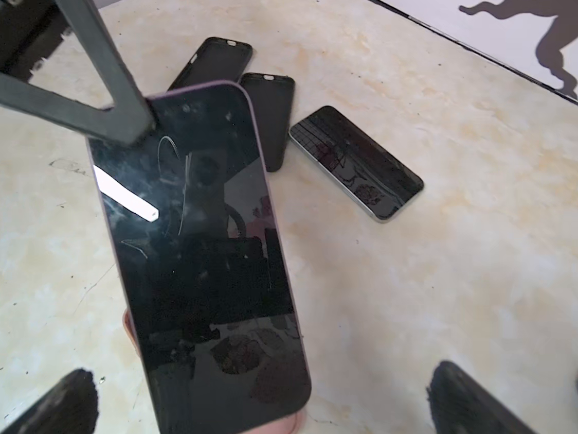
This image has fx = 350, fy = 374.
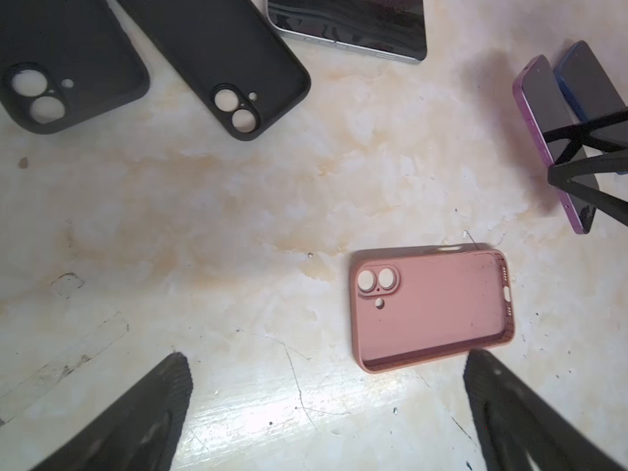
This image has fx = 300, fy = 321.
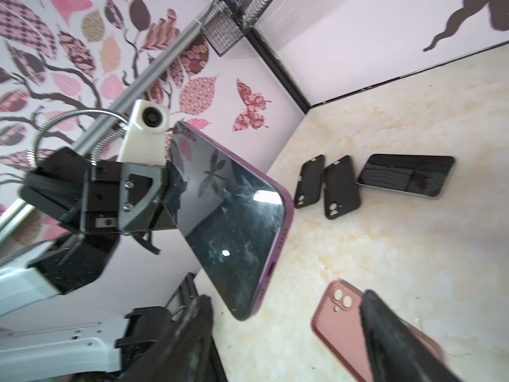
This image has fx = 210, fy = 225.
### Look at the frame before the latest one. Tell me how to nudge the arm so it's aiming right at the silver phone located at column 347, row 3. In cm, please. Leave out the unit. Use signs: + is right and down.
+2.1, -11.4

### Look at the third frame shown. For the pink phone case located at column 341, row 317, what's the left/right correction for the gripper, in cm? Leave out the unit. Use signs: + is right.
+7.9

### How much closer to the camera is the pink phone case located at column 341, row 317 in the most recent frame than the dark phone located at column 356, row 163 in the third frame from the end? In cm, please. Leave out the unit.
8.1

